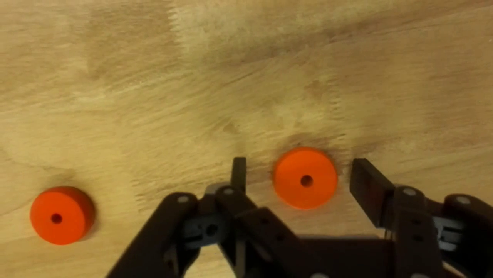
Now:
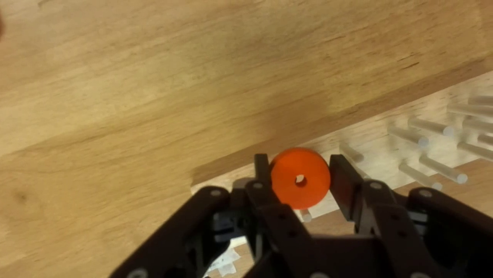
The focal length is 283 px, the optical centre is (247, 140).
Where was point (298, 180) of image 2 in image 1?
moved
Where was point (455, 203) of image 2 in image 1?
on the gripper
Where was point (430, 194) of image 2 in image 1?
on the gripper
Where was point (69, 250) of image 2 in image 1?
out of view
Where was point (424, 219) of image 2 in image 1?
on the gripper
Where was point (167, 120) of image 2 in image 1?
out of view
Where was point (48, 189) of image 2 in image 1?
out of view
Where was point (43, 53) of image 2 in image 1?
hidden
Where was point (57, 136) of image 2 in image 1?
out of view
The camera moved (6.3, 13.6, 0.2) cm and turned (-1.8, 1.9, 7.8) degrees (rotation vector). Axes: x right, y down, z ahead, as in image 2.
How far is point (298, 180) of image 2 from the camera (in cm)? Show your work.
Same point in image 1: it moved, so can't triangulate
Depth by eye ≈ 16.9 cm
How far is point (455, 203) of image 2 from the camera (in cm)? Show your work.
Same point in image 1: it moves with the camera, so can't triangulate
Depth by eye ≈ 11.1 cm
